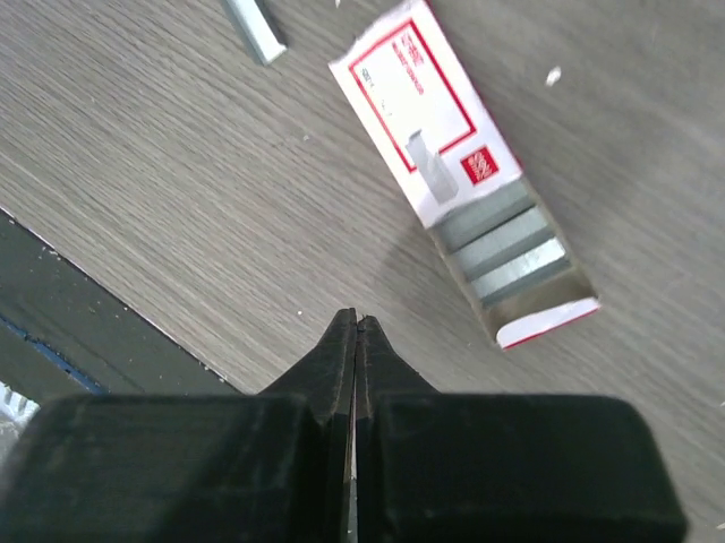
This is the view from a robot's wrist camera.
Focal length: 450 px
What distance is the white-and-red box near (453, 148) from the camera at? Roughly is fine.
6 in.
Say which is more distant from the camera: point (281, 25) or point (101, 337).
Point (101, 337).
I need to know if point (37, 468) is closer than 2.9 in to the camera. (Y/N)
Y.
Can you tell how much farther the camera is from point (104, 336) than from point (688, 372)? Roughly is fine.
3 in.
